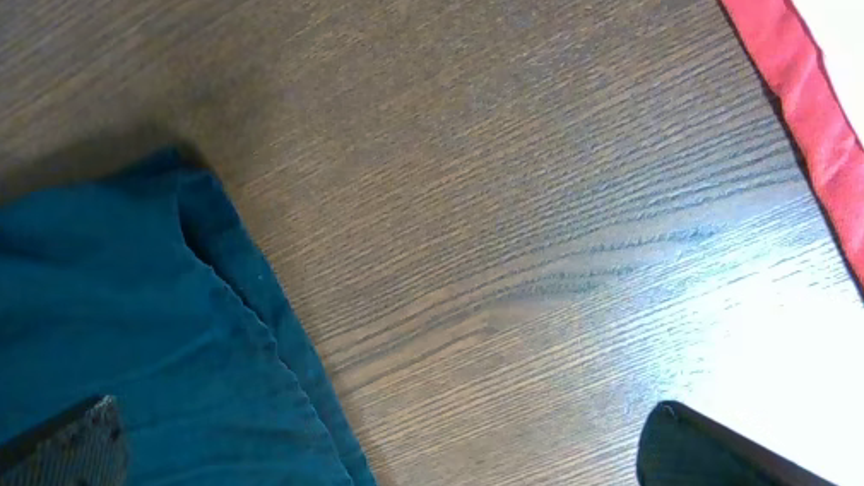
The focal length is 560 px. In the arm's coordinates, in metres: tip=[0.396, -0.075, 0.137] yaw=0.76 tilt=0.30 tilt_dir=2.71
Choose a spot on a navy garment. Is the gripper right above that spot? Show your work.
Navy garment: at (91, 291)
Going straight down, the gripper lands at: (422, 254)
Gap right in the image ~ -0.156 m
Gap up in the image ~ -0.023 m
Image right, in the arm's axes = (cos(yaw), sin(yaw)) = (cos(0.76), sin(0.76)) = (0.725, 0.689)
Image up, in the arm's axes = (-sin(yaw), cos(yaw)) = (-0.689, 0.725)
Move = gap right * image right + gap up * image up = -0.156 * (0.725, 0.689) + (-0.023) * (-0.689, 0.725) = (-0.097, -0.124) m
Goal = tip + move = (0.396, -0.075) + (-0.097, -0.124) = (0.299, -0.199) m
Length of the move = sqrt((-0.097)**2 + (-0.124)**2) = 0.157 m
Lined up (within 0.02 m)? 0.157 >= 0.02, so no
